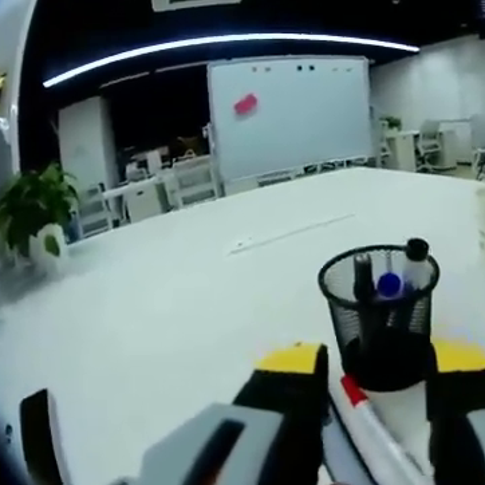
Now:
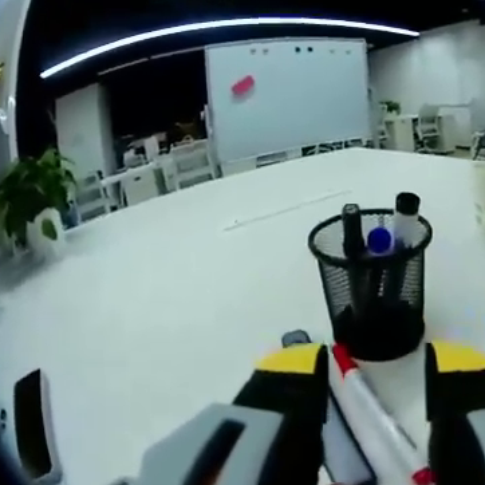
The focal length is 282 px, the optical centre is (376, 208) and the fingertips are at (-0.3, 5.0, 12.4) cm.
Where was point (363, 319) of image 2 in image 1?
[371, 349]
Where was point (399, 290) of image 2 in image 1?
[407, 324]
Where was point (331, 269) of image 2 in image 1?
[341, 310]
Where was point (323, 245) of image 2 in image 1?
[333, 285]
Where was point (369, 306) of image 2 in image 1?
[376, 335]
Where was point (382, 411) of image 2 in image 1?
[390, 439]
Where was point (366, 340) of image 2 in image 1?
[374, 370]
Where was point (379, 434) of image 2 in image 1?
[389, 462]
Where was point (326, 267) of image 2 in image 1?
[336, 307]
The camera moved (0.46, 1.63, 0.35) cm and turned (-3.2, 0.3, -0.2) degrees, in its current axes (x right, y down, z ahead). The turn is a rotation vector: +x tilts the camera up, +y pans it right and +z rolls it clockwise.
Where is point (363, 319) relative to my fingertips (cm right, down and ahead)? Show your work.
Match in image 1: (371, 349)
Lens distortion: too large to triangulate
Depth by eye ≈ 18.3 cm
Right of the camera ≈ -0.9 cm
Down from the camera ≈ 7.6 cm
From the fingertips = (right, down, depth) - fingertips = (-0.9, 7.6, 18.3) - (-0.3, 5.0, 12.4) = (-0.6, 2.6, 5.9) cm
Between the fingers? no
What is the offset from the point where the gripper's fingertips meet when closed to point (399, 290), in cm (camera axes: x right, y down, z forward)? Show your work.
Match in image 1: (407, 324)
Lens distortion: too large to triangulate
Depth by eye ≈ 17.8 cm
Right of the camera = (x - centre x) × depth / focal length = (399 - 376) × 17.8 / 282 = 1.5 cm
Down from the camera = (y - centre y) × depth / focal length = (290 - 208) × 17.8 / 282 = 5.2 cm
From the fingertips = (right, down, depth) - fingertips = (1.5, 5.2, 17.8) - (-0.3, 5.0, 12.4) = (1.8, 0.2, 5.4) cm
Between the fingers? no
